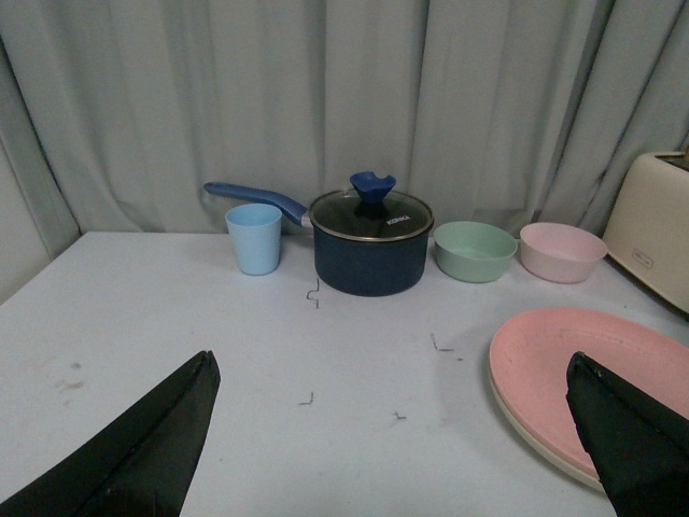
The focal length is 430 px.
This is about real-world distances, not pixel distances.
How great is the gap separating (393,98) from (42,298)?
0.53 meters

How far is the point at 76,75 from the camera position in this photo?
557 millimetres

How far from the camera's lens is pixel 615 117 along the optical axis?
0.59 meters

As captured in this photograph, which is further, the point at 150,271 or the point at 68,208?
the point at 68,208

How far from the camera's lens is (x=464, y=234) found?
675mm

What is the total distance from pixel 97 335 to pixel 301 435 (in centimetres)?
28.6

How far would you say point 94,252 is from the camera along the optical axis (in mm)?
663

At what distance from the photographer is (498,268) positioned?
59.6 centimetres

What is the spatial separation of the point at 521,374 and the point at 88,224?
684 millimetres

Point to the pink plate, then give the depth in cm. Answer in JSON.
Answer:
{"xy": [540, 372], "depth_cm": 44.3}

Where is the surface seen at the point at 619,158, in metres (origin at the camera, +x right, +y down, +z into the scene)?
(0.406, -0.156, 0.628)

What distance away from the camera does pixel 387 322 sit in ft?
1.74

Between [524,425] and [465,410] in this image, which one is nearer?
[524,425]

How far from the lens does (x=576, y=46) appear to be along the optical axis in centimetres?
53.4

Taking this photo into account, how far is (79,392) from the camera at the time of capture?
425 mm

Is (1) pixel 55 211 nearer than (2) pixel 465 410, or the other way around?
(2) pixel 465 410

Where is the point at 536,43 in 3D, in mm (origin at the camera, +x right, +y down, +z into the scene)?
(246, -283, 544)

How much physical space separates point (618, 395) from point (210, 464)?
351mm
